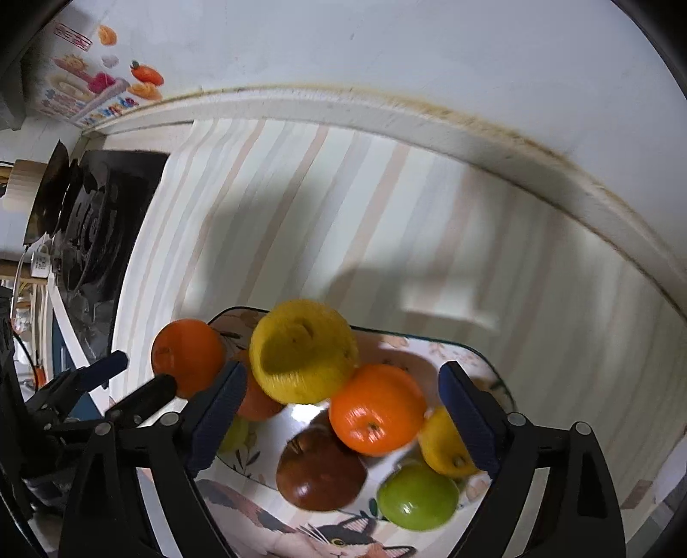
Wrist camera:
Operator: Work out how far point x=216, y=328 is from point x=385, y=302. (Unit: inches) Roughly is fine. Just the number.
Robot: 6
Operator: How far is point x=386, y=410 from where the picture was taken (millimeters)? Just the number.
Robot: 138
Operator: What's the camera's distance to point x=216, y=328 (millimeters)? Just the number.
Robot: 208
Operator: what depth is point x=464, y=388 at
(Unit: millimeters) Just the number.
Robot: 88
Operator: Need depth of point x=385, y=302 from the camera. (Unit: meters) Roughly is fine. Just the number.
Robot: 0.20
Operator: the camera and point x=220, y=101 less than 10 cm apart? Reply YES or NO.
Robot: NO
